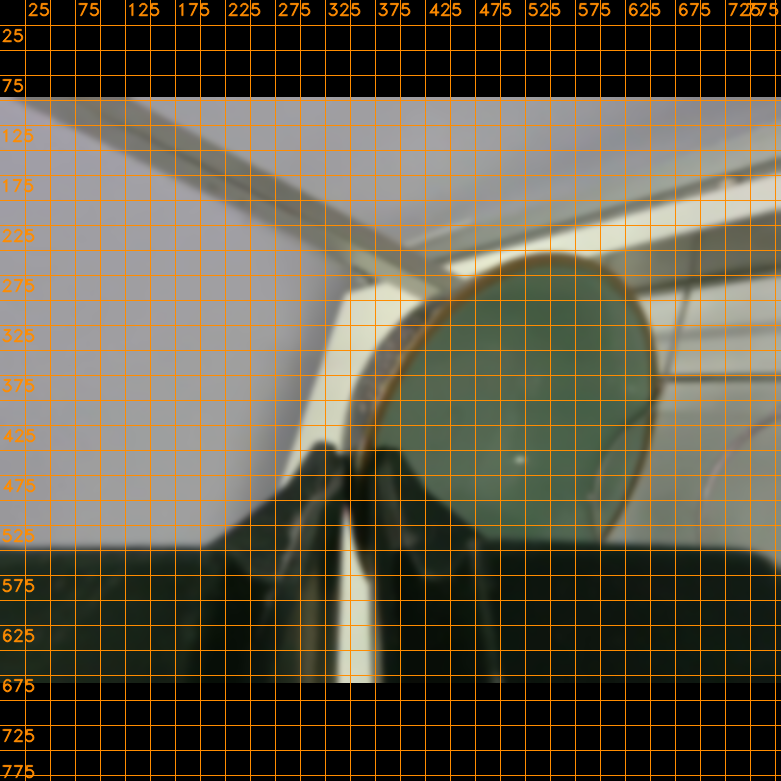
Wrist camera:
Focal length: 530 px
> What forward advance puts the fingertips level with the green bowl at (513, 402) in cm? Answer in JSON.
{"estimate_cm": 3.4}
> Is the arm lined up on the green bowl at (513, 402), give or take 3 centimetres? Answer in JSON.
{"estimate": false}
